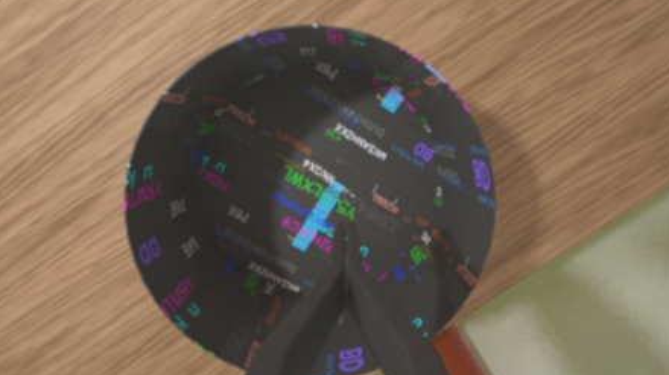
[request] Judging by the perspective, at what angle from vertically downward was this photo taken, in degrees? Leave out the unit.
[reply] 13
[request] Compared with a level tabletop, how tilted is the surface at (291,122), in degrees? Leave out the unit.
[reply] 0
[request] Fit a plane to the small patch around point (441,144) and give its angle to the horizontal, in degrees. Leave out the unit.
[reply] 89
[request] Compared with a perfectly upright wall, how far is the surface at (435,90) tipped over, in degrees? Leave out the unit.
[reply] 0
